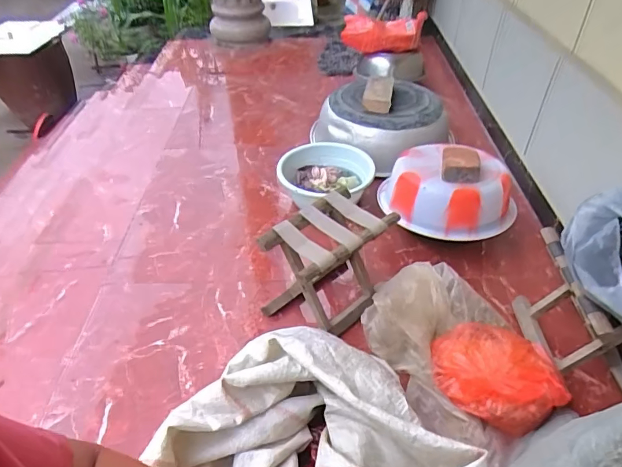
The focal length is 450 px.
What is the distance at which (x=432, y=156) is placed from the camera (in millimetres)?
1469

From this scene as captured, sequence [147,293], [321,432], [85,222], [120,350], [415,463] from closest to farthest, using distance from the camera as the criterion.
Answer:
[415,463] → [321,432] → [120,350] → [147,293] → [85,222]

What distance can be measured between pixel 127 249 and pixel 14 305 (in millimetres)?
348

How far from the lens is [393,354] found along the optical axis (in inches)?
43.89

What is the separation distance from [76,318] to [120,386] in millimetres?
283

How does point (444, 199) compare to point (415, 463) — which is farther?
point (444, 199)

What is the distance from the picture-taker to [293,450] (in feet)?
2.882

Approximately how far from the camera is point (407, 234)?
145.8 centimetres

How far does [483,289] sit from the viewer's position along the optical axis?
1329 mm

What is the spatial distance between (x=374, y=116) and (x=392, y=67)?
486mm

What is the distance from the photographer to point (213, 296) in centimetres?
130.3

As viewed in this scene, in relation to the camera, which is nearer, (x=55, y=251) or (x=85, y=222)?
(x=55, y=251)

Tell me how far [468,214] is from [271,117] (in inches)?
46.78

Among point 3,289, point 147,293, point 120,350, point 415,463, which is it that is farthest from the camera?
point 3,289

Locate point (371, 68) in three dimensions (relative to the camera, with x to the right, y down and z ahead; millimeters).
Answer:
(292, -784, 2170)

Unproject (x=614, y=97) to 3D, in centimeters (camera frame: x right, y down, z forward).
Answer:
(108.6, -48.3, 159.1)

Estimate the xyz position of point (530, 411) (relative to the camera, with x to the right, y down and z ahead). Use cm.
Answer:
(47.2, 38.2, 92.9)

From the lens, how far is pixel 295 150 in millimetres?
1621

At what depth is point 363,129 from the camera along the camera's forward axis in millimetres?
1714

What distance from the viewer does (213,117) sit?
200.6 cm

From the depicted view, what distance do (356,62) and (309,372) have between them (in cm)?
191.5

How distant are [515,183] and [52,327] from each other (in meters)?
1.574

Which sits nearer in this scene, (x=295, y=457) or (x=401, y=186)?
(x=295, y=457)
